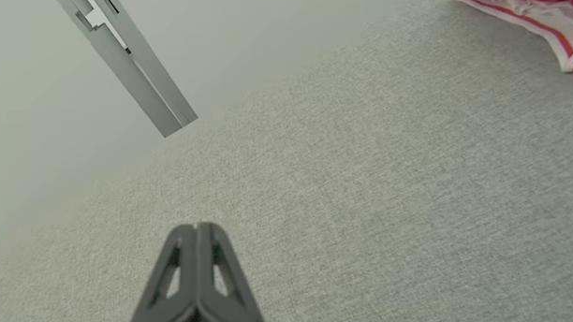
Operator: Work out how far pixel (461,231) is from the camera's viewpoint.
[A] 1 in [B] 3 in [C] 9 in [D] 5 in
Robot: C
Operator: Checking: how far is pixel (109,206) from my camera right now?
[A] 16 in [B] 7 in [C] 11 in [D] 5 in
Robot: A
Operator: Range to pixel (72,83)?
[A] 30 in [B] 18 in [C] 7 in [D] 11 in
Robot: A
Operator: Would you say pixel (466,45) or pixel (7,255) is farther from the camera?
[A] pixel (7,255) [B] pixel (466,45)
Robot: A
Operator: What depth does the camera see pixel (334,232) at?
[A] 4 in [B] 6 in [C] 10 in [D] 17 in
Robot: C
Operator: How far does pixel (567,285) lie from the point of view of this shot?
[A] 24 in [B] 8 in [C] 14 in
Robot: B
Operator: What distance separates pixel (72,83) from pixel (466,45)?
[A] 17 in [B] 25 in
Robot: B
